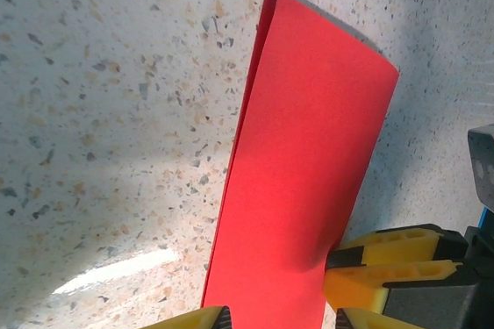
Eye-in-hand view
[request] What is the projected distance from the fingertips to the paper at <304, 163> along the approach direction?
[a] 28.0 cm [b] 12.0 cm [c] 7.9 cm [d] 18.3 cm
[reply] c
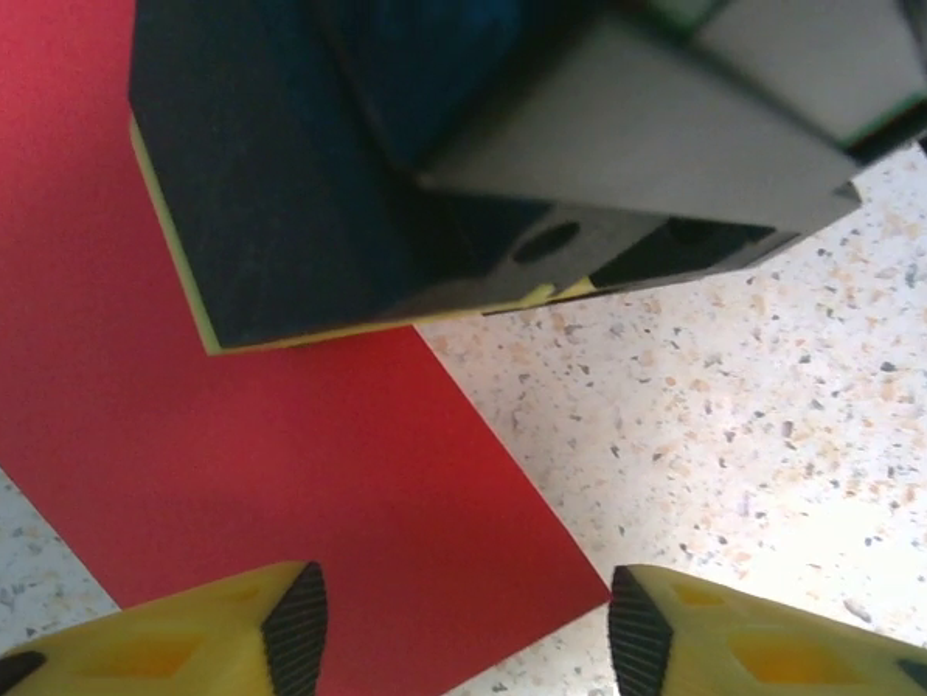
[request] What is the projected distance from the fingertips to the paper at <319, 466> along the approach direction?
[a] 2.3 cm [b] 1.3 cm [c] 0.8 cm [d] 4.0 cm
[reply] d
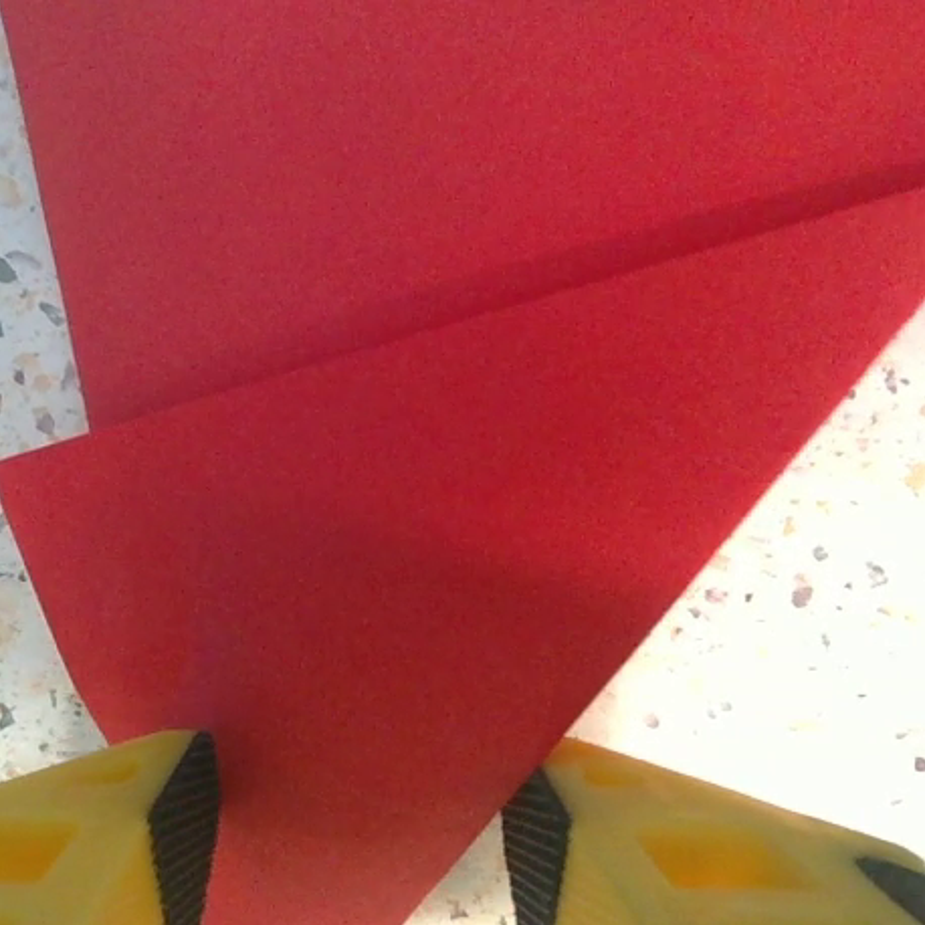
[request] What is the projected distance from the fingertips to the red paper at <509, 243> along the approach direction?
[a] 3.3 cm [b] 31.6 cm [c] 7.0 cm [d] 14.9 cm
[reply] a
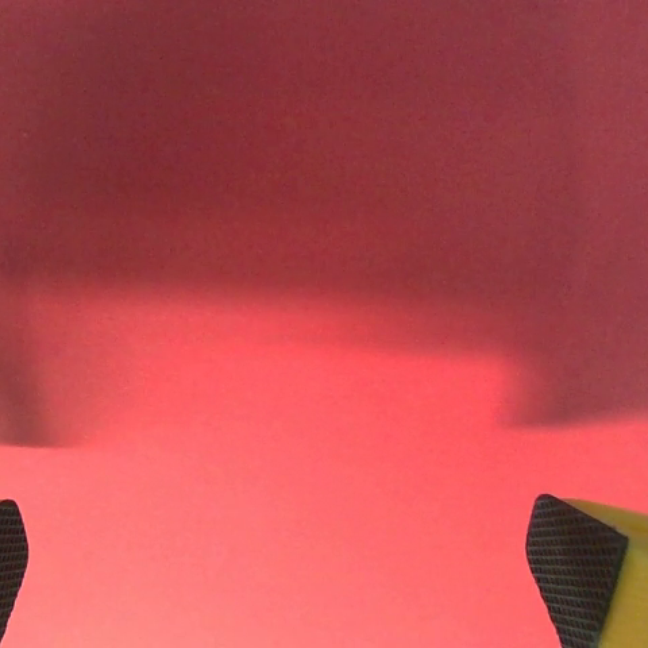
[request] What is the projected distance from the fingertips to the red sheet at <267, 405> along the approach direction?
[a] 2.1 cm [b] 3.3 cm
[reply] a
